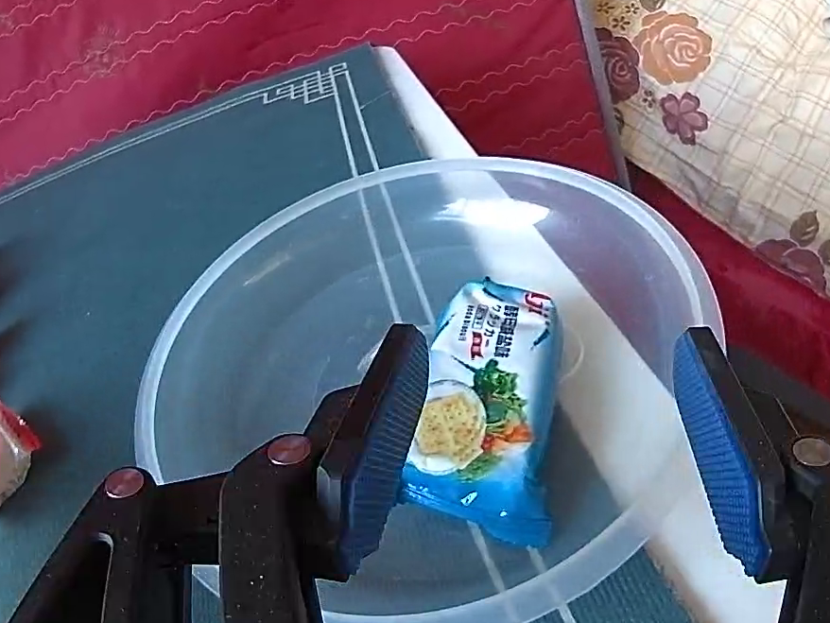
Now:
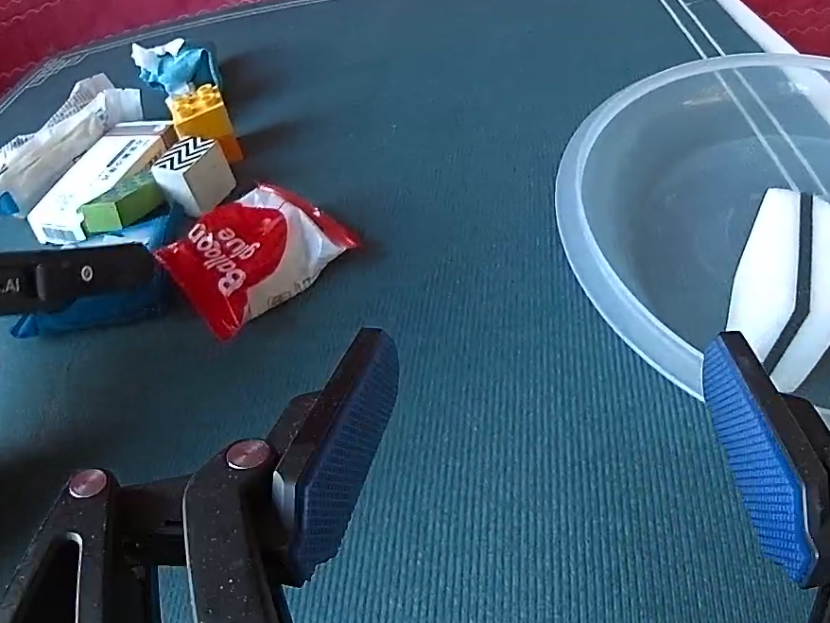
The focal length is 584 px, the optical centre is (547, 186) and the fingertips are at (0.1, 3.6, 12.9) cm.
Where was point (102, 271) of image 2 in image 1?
out of view
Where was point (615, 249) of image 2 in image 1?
[193, 435]
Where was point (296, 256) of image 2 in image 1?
[4, 461]
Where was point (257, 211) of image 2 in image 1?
out of view
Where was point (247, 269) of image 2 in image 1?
out of view
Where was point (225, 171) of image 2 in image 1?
out of view
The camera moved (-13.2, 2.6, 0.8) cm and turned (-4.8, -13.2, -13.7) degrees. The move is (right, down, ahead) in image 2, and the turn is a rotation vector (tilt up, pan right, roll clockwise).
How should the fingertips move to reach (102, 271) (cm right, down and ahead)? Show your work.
In image 1: out of view, so can't triangulate
Depth: about 16.3 cm
Right of the camera: about -16.0 cm
Down from the camera: about 3.1 cm
Offset = (right, down, depth) - fingertips = (-16.0, 3.1, 16.3) - (0.1, 3.6, 12.9) = (-16.1, -0.5, 3.4) cm
Would closing now pinch that exact spot? no
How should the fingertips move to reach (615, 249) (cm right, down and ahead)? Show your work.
In image 1: (193, 435)
Lens distortion: too large to triangulate
Depth: about 19.8 cm
Right of the camera = (x - centre x) * depth / focal length = (615 - 547) * 19.8 / 584 = 2.3 cm
Down from the camera = (y - centre y) * depth / focal length = (249 - 186) * 19.8 / 584 = 2.1 cm
Offset = (right, down, depth) - fingertips = (2.3, 2.1, 19.8) - (0.1, 3.6, 12.9) = (2.2, -1.5, 6.9) cm
Would closing now pinch that exact spot? no
